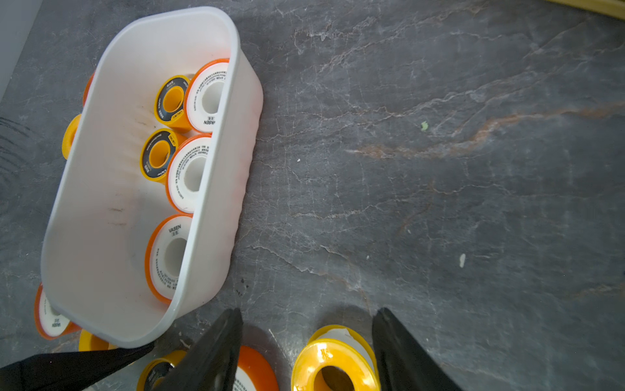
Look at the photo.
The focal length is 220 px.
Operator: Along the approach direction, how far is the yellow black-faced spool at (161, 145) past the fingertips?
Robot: 16.7 cm
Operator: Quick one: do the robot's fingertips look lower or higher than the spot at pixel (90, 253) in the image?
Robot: lower
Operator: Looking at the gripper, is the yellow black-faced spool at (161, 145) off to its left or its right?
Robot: left
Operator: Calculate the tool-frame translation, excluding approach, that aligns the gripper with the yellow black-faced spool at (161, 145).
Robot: 15.6 cm left and 2.7 cm up
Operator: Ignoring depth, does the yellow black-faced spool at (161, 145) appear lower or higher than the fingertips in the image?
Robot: higher
